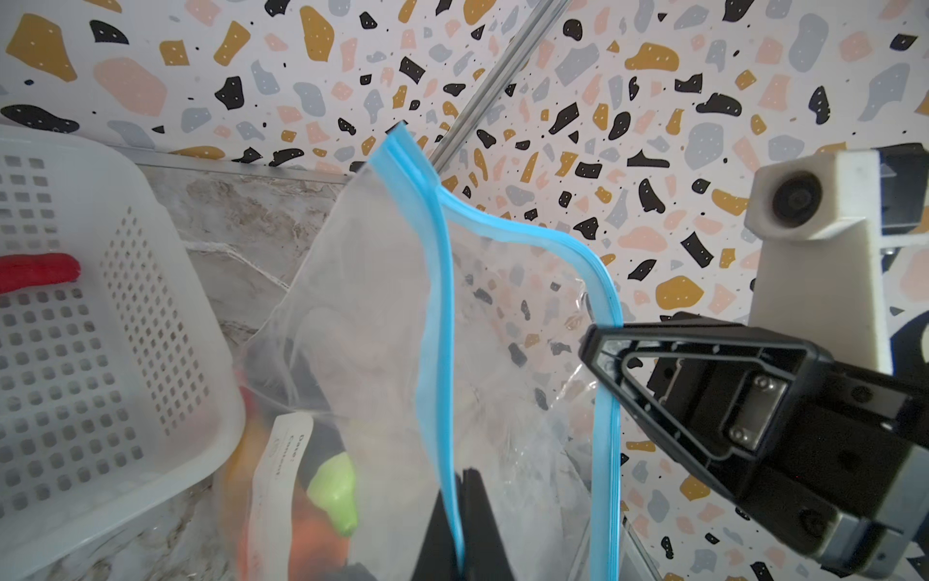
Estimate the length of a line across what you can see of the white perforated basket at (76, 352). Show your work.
Real size: about 25.8 cm
Edges: (122, 154), (122, 524)
Size in the image = 524 - 154 = 370 px
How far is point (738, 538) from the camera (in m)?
0.564
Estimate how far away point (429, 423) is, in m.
0.085
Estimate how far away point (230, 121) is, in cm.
43.8
